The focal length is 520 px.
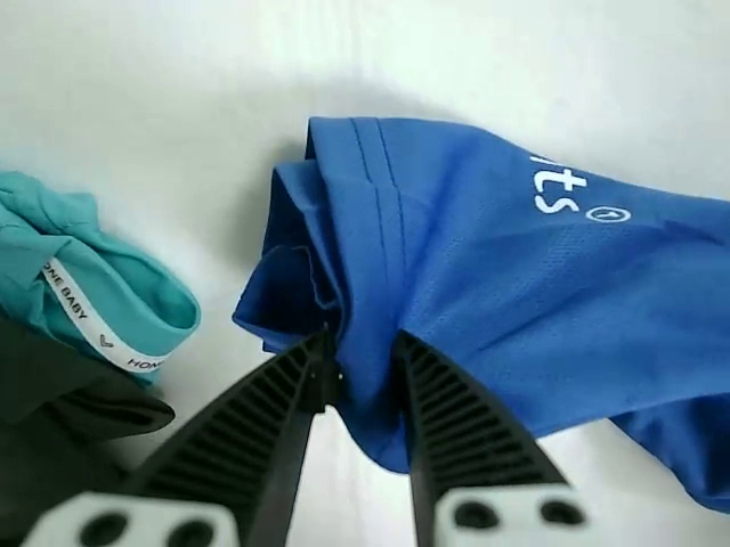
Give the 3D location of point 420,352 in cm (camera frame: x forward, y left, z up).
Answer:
(12.0, -1.5, -2.0)

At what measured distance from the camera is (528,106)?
6.39 inches

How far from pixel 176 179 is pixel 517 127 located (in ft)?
0.367

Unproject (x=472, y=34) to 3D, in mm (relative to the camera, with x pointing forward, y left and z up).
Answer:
(154, -35, 69)

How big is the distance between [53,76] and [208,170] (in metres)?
0.053

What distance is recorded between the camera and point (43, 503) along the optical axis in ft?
0.598

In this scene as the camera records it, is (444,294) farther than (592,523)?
Yes

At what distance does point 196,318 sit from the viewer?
18.1cm

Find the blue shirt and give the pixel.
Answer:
[502,285]

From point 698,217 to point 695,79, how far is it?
4.4cm

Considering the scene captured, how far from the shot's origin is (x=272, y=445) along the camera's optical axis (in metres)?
0.093

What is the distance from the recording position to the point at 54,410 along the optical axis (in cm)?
18.1

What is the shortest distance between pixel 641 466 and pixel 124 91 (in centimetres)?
24.3

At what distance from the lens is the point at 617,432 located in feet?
0.691

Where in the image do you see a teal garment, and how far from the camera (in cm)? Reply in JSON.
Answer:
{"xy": [92, 292], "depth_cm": 16.9}

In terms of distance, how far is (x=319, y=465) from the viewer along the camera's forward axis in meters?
0.218

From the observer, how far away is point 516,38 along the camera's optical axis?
0.154m

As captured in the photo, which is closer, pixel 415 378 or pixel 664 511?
pixel 415 378

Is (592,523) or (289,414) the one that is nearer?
(592,523)
